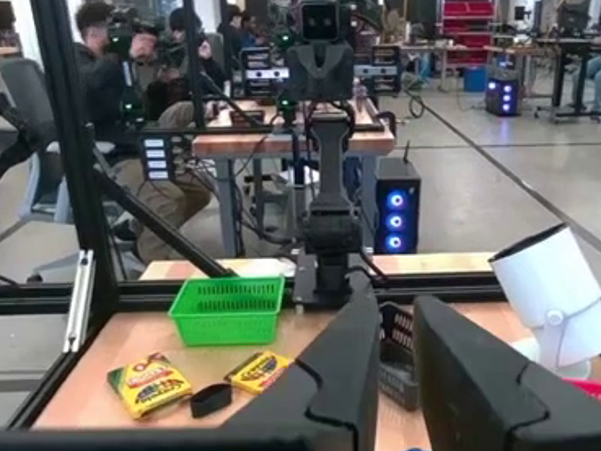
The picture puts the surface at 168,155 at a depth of 2.21 meters.
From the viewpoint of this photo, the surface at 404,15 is 5.46 meters away.
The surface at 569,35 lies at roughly 5.29 meters from the camera.
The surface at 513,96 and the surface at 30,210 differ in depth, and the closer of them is the surface at 30,210.
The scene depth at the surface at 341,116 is 0.90 meters.
